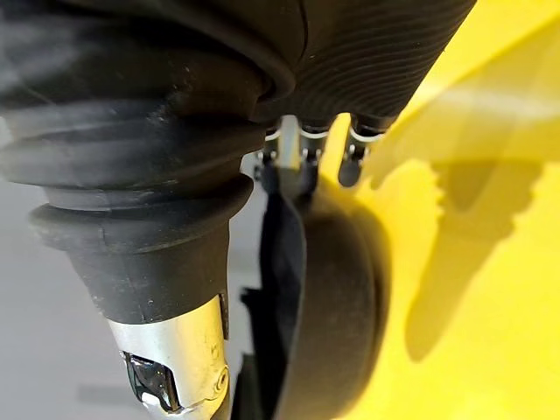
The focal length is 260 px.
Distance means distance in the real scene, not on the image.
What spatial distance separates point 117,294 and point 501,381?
194 mm

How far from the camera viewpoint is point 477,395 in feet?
0.499

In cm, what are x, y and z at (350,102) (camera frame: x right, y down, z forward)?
(2.5, -3.7, 8.4)

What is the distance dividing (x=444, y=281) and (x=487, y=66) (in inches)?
5.28

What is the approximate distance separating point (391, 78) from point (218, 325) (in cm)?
9.2

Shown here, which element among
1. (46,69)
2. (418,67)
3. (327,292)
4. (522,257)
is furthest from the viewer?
(327,292)

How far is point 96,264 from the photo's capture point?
62 mm

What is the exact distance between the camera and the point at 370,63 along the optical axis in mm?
68

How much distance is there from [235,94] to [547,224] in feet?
0.542

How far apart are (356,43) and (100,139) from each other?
5.8 cm

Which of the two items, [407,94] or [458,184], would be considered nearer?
[407,94]

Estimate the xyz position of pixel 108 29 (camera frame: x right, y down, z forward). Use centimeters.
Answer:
(-2.3, -2.7, 3.7)

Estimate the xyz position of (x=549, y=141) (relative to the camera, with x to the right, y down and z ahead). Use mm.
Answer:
(139, -39, 129)

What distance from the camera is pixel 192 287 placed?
0.073 metres

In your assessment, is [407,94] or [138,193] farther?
[407,94]

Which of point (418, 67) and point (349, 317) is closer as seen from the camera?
point (418, 67)

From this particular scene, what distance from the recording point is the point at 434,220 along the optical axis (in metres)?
0.184

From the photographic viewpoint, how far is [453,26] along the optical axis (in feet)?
0.202

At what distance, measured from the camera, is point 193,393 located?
3.54 inches

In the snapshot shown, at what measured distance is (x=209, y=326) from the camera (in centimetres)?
8.4

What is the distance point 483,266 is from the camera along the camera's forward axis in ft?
0.507

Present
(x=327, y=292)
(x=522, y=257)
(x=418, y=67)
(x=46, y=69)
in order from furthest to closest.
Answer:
(x=327, y=292)
(x=522, y=257)
(x=418, y=67)
(x=46, y=69)

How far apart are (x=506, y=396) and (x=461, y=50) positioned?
20.7cm
